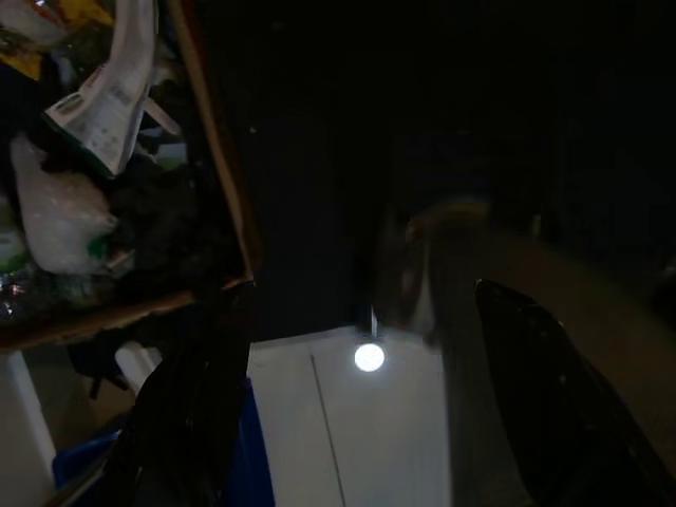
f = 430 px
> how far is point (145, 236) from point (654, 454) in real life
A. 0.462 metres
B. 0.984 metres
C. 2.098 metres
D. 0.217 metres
A
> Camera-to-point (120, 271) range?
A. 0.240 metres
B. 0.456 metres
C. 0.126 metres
B
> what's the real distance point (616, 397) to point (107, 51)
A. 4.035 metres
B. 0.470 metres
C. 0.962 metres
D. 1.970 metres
B
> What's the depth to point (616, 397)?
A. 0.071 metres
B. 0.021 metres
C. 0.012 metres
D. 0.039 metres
A
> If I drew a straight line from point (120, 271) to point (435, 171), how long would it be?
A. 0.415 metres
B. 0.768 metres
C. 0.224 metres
A
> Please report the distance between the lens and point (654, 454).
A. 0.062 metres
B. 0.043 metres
A
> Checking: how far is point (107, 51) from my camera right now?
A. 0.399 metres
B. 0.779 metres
A
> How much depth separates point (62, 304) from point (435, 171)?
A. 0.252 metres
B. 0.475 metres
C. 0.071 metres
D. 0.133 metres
D
